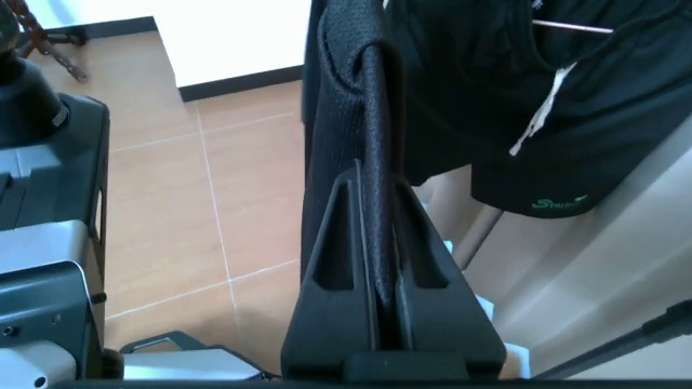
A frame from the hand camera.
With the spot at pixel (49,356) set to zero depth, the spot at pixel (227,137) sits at 1.3 m.
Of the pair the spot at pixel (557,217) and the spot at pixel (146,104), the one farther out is the spot at pixel (146,104).
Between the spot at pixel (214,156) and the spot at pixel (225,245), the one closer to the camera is the spot at pixel (225,245).
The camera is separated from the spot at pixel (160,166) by 1.5 m.
